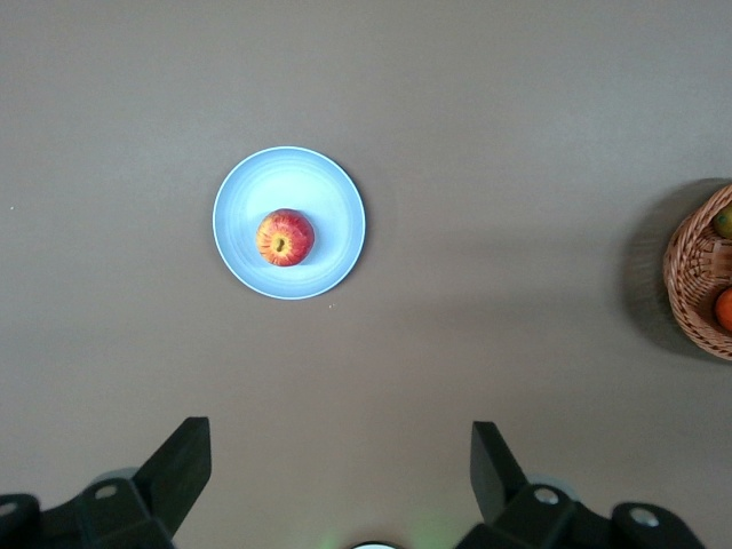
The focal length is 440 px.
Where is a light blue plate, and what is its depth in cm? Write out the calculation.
Position in the image: (295, 177)
Edge pixels: (289, 146), (289, 299)
Span in pixels = 299 - 146 = 153 px
Real span ≈ 19.9 cm
Distance = focal length * real span / span in pixels = 440 * 19.9 / 153 = 57.2 cm
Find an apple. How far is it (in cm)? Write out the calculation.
Position in the image: (286, 235)
Edge pixels: (256, 237), (313, 237)
Span in pixels = 313 - 256 = 57 px
Real span ≈ 7.0 cm
Distance = focal length * real span / span in pixels = 440 * 7.0 / 57 = 54.0 cm
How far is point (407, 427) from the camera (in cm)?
65.8
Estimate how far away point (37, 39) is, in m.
0.564
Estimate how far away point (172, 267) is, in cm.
61.7
